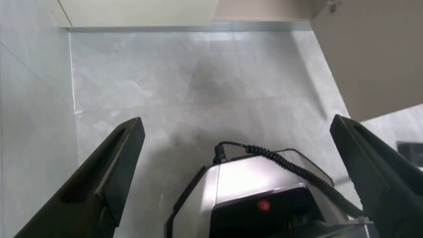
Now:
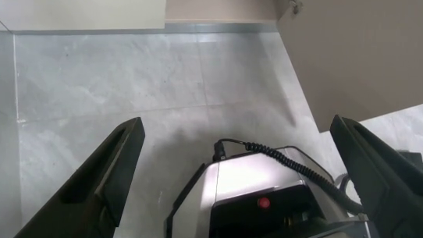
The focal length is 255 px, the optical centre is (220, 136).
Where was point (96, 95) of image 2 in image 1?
[144, 89]
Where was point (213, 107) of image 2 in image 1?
[251, 101]
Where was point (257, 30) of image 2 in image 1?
[289, 29]
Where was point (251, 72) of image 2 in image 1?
[285, 68]
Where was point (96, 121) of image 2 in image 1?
[145, 113]
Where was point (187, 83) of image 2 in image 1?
[227, 78]
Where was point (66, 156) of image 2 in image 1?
hidden
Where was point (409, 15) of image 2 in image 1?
out of view
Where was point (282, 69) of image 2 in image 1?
[313, 66]
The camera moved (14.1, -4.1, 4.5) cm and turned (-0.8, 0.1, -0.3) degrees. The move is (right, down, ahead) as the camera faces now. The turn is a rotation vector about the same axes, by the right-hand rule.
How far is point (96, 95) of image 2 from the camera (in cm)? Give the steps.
Match in image 1: (144, 89)
Lens distortion: small
Corrected for the turn = (144, 89) rotated by (0.8, -0.1, 0.3) degrees = (144, 85)
Disparity in x = 144 − 96 = 48 px
Pixels from centre = 144 − 220 = -76 px
Depth = (focal length × move right − pixels from centre × move ahead) ÷ disparity = (255 × 14.1 − (-76) × 4.5) ÷ 48 = (3595.5 − (-342)) ÷ 48 = 3937.5 ÷ 48 = 82.0 cm
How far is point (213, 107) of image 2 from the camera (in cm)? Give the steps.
Match in image 1: (251, 101)
Lens distortion: small
Corrected for the turn = (251, 101) rotated by (0.8, -0.1, 0.3) degrees = (251, 98)
Disparity in x = 251 − 213 = 38 px
Pixels from centre = 251 − 220 = 31 px
Depth = (focal length × move right − pixels from centre × move ahead) ÷ disparity = (255 × 14.1 − 31 × 4.5) ÷ 38 = (3595.5 − 139.5) ÷ 38 = 3456 ÷ 38 = 90.9 cm
